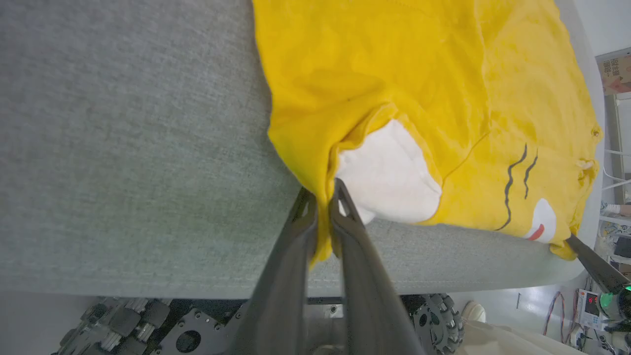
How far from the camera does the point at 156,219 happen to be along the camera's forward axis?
8.9cm

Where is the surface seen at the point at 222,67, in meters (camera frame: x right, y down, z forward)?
(-0.035, -0.038, 0.090)

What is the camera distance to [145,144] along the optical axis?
81 mm

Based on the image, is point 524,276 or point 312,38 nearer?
point 312,38

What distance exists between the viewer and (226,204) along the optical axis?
9.9cm

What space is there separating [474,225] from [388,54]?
0.145 m

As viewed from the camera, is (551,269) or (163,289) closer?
(163,289)

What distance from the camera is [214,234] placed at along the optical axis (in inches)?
3.99

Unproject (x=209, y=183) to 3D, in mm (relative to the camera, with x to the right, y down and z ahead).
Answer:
(-41, 6, 94)

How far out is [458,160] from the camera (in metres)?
0.149

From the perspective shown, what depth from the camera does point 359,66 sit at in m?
0.117

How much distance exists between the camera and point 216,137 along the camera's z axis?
0.092 meters

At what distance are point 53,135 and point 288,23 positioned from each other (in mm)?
90

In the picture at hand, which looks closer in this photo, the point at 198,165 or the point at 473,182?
the point at 198,165

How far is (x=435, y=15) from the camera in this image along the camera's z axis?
0.440 ft

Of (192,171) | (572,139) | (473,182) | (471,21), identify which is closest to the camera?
(192,171)

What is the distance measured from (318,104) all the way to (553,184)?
0.928 ft

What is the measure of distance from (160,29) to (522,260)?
386mm

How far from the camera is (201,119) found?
0.088 meters

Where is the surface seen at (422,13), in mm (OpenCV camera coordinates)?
(59, -85, 129)

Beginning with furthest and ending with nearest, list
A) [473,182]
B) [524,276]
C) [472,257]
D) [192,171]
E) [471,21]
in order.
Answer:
[524,276] > [472,257] > [473,182] > [471,21] > [192,171]

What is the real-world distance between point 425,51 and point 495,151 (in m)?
0.104

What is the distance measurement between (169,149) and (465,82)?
163 mm
